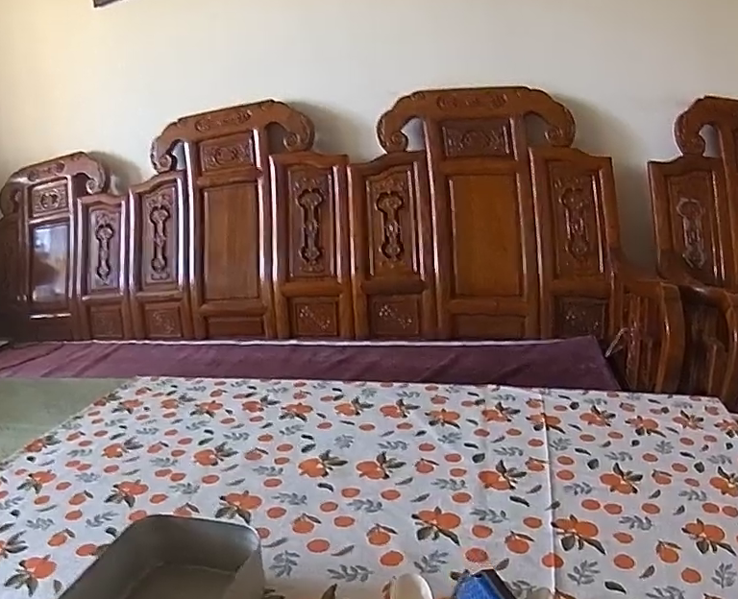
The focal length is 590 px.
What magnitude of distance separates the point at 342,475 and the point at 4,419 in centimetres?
61.2

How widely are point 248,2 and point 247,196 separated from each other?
0.618 meters

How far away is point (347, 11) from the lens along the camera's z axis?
1.572 meters

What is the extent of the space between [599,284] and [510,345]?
0.939ft

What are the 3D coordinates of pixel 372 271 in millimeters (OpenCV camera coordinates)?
(10, -75, 1581)

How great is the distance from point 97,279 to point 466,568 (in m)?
1.678

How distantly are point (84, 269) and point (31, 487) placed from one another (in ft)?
4.457

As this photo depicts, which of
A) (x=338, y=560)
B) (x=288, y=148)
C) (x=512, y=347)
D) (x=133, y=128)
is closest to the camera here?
(x=338, y=560)

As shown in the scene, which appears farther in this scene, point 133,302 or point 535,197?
point 133,302

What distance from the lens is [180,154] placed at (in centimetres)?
171.6

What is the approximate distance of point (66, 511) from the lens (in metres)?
0.562

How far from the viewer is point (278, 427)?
76.7 centimetres

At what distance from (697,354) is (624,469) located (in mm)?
562

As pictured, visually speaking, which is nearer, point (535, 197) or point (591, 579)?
point (591, 579)

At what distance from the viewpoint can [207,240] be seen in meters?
1.707

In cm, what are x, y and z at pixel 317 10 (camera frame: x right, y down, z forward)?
(-9.9, -85.1, 158.9)

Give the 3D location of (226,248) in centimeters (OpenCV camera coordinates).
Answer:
(-40.8, -15.4, 169.0)

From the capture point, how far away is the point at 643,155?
1.451 meters

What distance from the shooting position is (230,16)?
1643mm

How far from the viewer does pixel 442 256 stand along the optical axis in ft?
5.048

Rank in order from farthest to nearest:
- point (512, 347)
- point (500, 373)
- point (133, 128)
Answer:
point (133, 128), point (512, 347), point (500, 373)

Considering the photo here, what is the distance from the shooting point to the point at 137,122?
178.4 centimetres

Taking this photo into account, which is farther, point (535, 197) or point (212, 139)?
point (212, 139)
